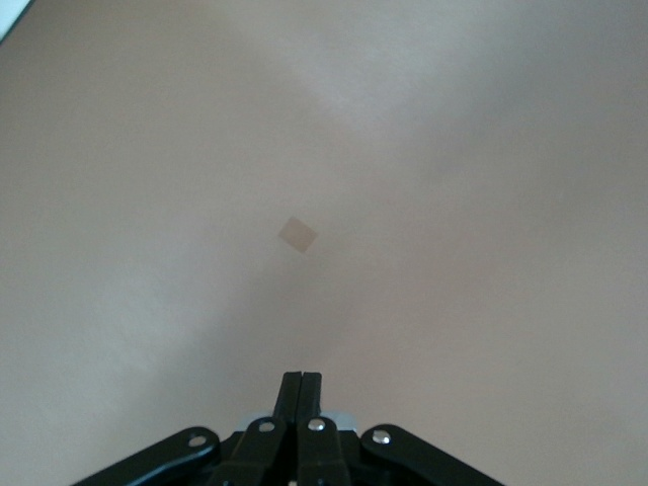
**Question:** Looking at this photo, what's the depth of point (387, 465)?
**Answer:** 100 millimetres.

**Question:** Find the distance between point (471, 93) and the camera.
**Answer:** 342 millimetres.

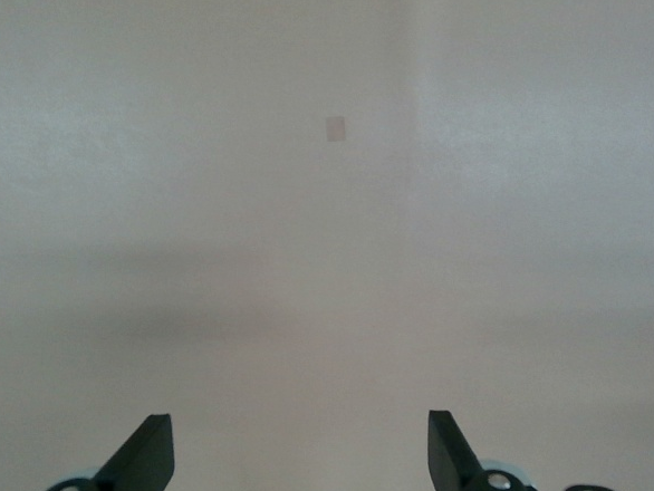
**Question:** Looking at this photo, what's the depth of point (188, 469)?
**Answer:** 605 millimetres.

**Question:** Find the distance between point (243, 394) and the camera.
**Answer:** 593 millimetres.

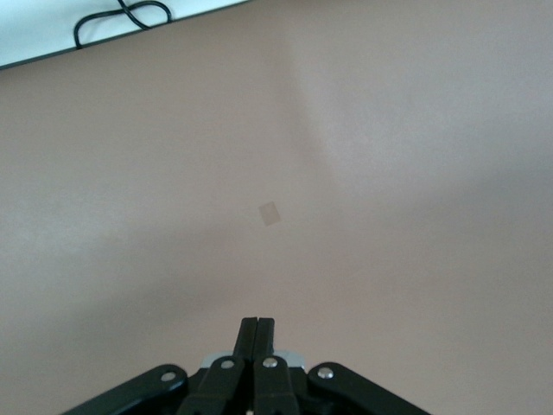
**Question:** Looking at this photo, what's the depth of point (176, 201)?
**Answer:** 474 millimetres.

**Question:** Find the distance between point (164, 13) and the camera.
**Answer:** 449 millimetres.

